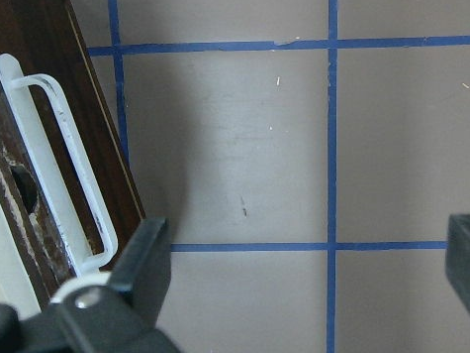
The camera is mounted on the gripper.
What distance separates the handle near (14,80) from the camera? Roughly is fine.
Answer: Around 35 cm
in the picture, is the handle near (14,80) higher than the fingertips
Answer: Yes
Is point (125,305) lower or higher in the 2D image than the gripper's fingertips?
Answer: Lower
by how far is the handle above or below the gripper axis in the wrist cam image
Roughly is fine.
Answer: Up: 2 cm
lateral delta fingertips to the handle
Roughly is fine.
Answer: Left: 21 cm
